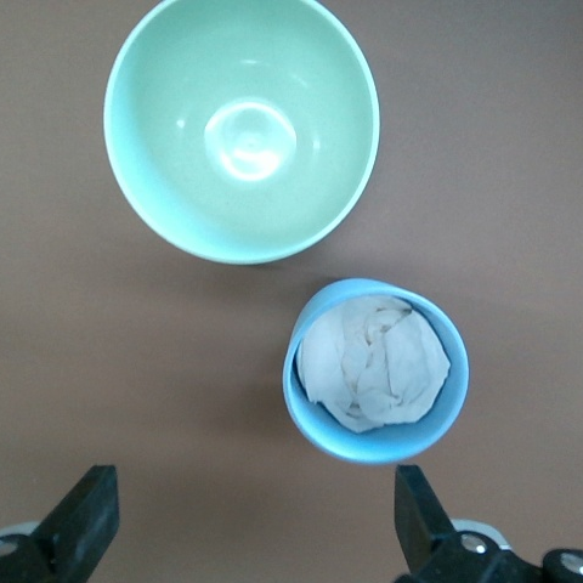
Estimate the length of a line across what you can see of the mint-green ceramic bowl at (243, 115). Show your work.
True size ≈ 13.3 cm
Edge pixels: (105, 131), (378, 131)
Apparent size = 378 − 105 = 273 px
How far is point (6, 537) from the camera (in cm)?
10.7
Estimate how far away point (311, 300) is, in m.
0.284
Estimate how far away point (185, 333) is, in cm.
30.1
